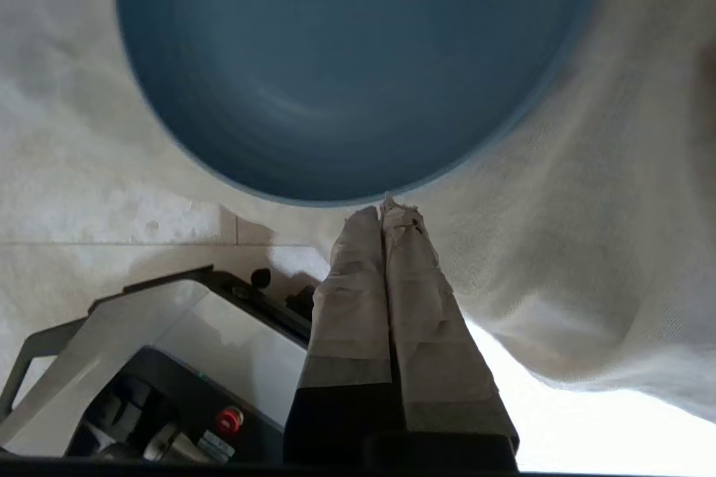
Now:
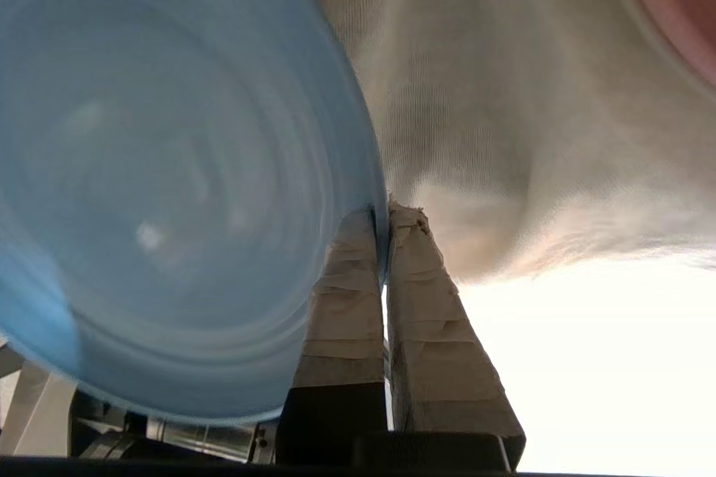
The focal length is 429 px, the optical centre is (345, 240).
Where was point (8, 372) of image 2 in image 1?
[45, 354]
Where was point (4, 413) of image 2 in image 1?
[22, 394]
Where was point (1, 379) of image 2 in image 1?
[35, 359]
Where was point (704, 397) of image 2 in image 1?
out of view
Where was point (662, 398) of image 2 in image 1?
out of view
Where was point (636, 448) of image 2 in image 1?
out of view
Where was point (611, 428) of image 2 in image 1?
out of view
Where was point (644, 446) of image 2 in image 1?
out of view
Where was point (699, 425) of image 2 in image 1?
out of view
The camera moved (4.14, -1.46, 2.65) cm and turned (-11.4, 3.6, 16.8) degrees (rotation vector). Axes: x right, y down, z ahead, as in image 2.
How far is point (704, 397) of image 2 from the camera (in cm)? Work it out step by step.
In image 1: out of view, so can't triangulate
Estimated depth ≈ 68.6 cm
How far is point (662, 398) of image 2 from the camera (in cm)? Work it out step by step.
In image 1: out of view, so can't triangulate
Estimated depth ≈ 69.3 cm
